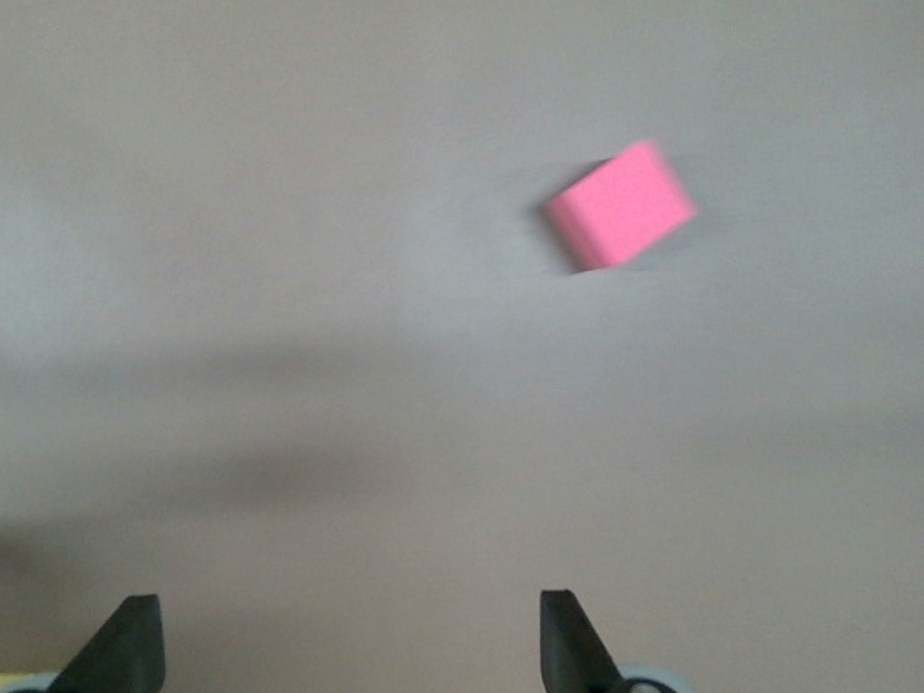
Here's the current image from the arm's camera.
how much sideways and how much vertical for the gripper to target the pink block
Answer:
right: 16.4 cm; up: 13.6 cm
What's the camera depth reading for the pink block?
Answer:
41.3 cm
